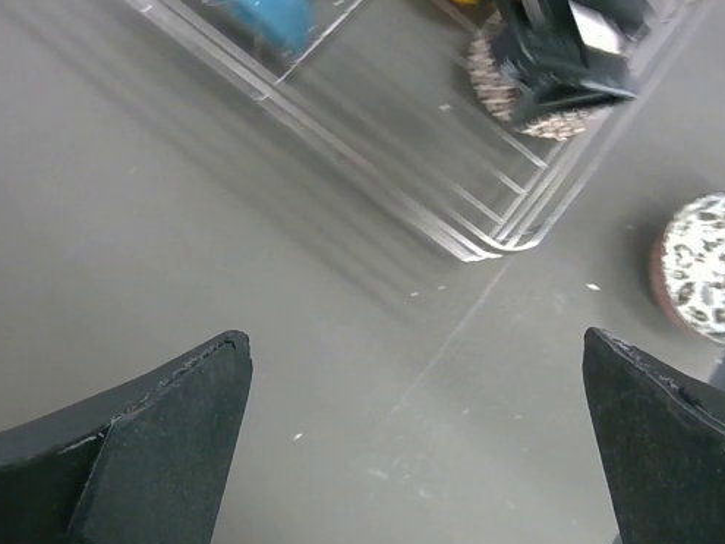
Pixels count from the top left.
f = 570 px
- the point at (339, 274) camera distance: 16.8in
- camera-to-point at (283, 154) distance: 17.4in
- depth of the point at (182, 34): 17.9in
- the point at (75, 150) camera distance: 17.0in
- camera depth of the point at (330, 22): 18.4in
